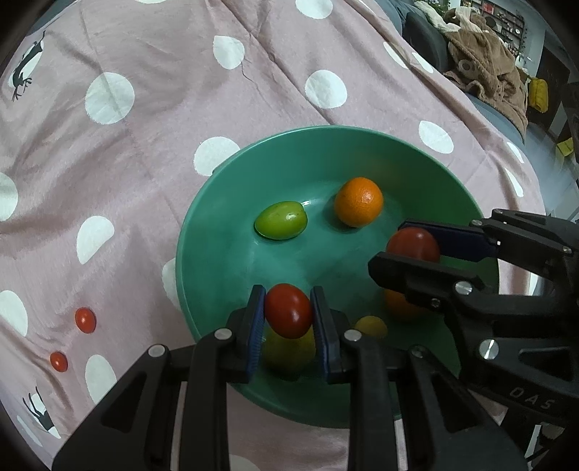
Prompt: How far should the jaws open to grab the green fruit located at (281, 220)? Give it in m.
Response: 0.033 metres

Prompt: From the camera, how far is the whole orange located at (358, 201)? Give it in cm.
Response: 17.6 centimetres

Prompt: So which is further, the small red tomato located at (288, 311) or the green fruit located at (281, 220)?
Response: the green fruit

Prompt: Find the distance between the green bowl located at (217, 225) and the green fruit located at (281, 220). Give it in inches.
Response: 2.2 inches

